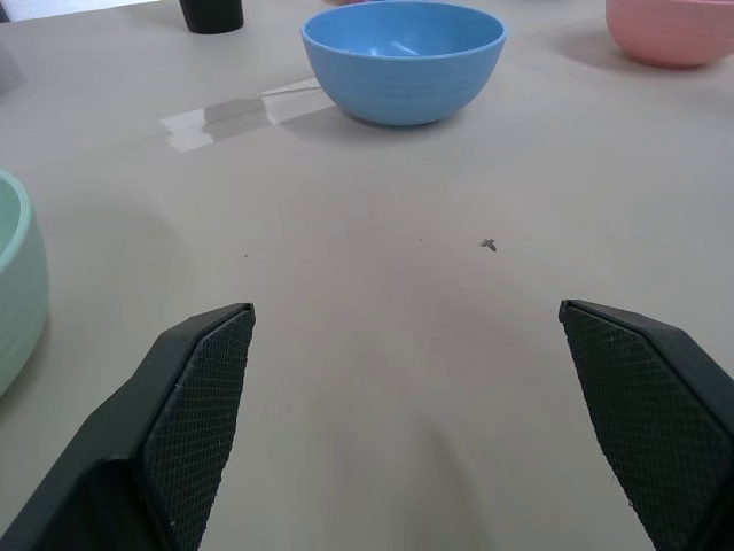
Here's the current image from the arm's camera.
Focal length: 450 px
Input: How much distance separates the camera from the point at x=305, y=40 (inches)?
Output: 11.4 inches from the camera.
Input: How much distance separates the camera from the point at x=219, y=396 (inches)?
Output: 3.2 inches from the camera.
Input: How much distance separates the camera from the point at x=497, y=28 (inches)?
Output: 11.8 inches from the camera.
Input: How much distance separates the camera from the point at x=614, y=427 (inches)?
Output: 3.2 inches from the camera.
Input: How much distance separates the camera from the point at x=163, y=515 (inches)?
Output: 2.4 inches from the camera.
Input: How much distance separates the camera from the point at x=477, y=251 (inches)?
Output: 8.8 inches from the camera.
